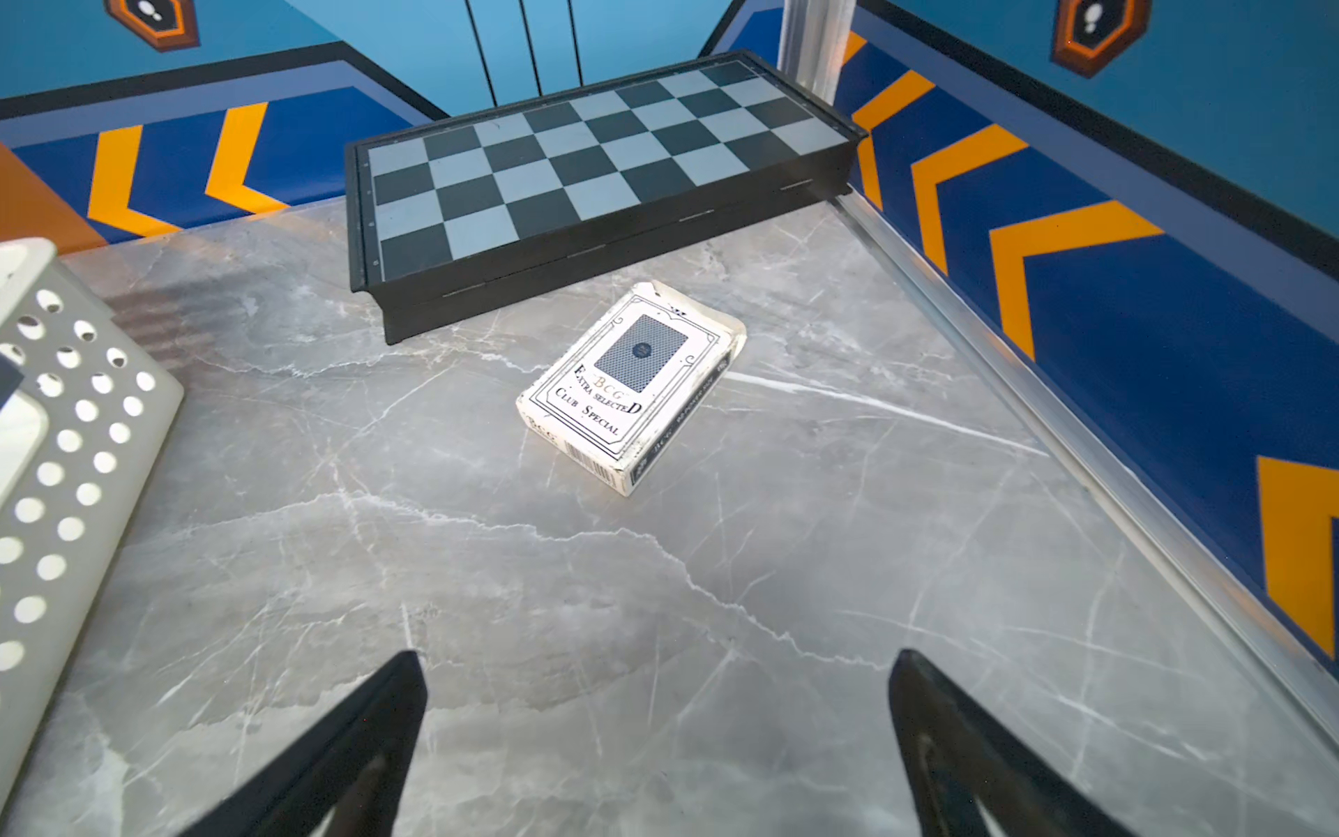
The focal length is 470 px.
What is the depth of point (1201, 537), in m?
0.211
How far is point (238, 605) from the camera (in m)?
0.189
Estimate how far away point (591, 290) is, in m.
0.285
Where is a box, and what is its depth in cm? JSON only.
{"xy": [611, 402], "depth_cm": 21.5}
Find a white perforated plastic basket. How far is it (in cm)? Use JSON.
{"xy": [118, 402], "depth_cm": 21.0}
